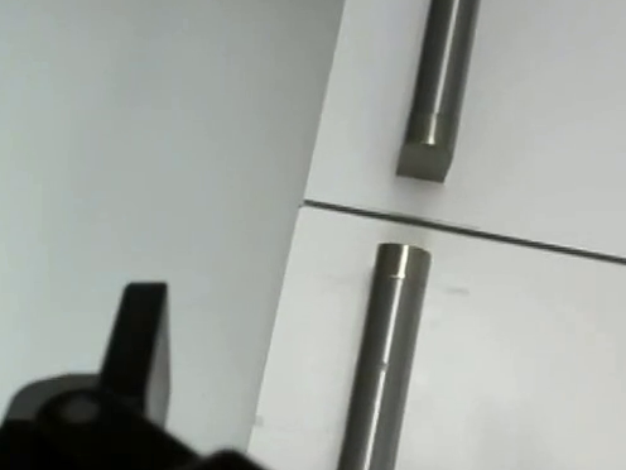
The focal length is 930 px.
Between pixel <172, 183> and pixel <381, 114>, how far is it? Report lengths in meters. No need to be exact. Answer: 0.36
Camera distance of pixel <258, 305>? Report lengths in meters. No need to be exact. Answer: 0.63
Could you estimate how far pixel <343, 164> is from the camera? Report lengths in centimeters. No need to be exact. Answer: 31
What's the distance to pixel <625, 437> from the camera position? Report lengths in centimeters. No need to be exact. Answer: 29
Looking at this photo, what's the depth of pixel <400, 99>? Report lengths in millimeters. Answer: 316
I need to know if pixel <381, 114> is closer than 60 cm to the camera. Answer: Yes.
